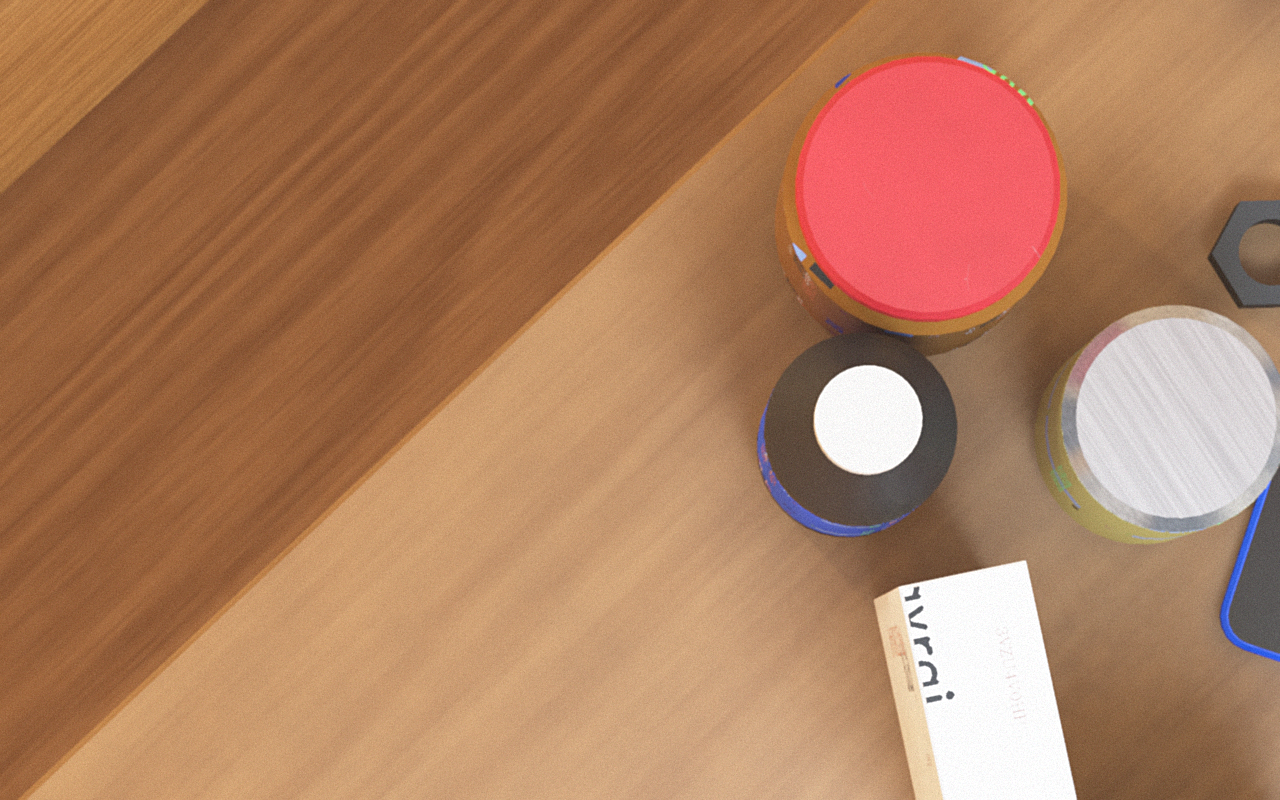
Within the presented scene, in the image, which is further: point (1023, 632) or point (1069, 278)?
point (1069, 278)

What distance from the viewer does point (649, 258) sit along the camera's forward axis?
179.8 centimetres

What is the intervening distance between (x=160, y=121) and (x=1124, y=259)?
3.101ft

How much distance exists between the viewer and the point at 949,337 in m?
1.708

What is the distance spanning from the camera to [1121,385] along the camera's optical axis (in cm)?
167.4

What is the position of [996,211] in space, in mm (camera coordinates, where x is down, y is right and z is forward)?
(-54, 103, 1666)

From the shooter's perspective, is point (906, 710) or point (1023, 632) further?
point (906, 710)

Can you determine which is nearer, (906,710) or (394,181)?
(906,710)

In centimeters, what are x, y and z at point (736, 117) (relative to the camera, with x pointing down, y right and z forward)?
(-13.0, 4.4, 266.3)

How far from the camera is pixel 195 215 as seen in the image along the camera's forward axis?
8.729 ft

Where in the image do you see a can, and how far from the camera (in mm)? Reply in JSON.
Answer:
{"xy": [1160, 426], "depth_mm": 1673}

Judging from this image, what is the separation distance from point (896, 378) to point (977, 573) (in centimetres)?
5.9

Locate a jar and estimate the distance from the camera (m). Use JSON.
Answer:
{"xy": [920, 201], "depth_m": 1.666}

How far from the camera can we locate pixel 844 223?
166.6 centimetres

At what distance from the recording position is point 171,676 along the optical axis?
1791 mm

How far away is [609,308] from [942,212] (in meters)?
0.165

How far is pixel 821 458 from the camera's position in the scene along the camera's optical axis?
5.406 feet

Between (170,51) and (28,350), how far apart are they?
15.2 centimetres

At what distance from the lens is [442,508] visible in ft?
5.885
